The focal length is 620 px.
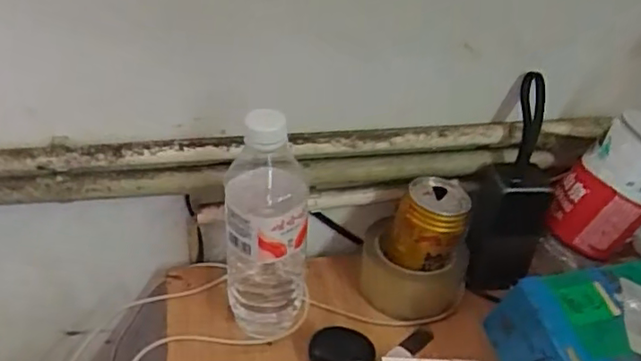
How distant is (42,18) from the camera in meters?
0.49

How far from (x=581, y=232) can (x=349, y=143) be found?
0.24 metres

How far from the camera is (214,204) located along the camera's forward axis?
2.002ft

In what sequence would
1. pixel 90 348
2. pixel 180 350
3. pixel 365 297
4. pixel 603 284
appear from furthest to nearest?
pixel 90 348, pixel 365 297, pixel 180 350, pixel 603 284

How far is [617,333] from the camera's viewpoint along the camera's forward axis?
0.46 metres

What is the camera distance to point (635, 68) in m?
0.65

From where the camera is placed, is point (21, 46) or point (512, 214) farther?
point (512, 214)

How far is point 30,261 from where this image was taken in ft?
2.05

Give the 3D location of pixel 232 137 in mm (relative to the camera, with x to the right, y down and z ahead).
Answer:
(-82, -40, 579)

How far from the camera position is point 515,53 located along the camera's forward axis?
1.958 feet

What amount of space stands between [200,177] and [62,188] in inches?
4.79

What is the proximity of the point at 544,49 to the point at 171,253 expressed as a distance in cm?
42.2

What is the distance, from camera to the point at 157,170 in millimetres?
568

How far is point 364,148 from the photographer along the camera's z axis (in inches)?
23.68

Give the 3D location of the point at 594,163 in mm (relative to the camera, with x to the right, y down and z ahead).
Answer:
(260, -16, 601)

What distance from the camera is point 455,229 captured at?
57.1 cm

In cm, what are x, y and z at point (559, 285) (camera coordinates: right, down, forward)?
(18.4, 8.1, 48.3)

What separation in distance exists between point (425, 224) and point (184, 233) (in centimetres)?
24.3

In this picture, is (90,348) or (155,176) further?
(90,348)

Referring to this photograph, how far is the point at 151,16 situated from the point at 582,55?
409 mm

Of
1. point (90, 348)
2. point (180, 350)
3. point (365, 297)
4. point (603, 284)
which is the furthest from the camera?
point (90, 348)

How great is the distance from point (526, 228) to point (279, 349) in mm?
279
